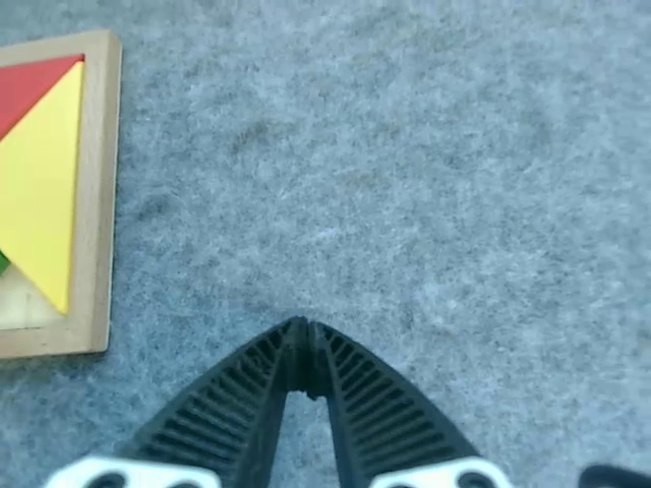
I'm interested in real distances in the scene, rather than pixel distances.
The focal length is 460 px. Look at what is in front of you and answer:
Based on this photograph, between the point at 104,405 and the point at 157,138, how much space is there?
0.093 metres

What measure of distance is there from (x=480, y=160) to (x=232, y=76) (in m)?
0.094

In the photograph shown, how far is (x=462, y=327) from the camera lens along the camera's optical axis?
0.455 ft

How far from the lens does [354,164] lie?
15.5cm

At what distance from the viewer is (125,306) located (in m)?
0.156

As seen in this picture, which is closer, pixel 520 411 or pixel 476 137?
pixel 520 411

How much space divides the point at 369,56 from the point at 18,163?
0.130 metres

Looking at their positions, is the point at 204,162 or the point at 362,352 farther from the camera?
the point at 204,162

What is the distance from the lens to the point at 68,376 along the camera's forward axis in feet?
0.500

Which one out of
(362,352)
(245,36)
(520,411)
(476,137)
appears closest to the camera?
(362,352)

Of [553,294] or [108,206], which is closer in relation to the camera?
[553,294]

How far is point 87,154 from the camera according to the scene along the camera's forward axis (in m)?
0.161

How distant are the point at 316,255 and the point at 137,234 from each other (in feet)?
0.211

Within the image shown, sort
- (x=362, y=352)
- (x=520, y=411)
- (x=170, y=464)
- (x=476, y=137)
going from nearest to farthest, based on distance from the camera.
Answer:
(x=170, y=464) < (x=362, y=352) < (x=520, y=411) < (x=476, y=137)

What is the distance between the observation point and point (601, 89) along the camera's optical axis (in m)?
0.149

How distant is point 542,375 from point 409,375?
3.8 cm

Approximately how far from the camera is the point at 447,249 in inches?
5.70

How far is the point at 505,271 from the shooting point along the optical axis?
0.141 metres

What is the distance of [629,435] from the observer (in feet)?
0.413

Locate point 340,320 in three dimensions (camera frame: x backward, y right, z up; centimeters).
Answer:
(-14.5, 0.1, -2.4)

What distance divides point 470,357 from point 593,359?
34 millimetres

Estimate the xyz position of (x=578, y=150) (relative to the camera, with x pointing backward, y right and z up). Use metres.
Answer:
(-0.145, 0.076, 0.029)

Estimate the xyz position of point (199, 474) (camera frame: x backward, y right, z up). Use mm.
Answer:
(-79, -23, -39)
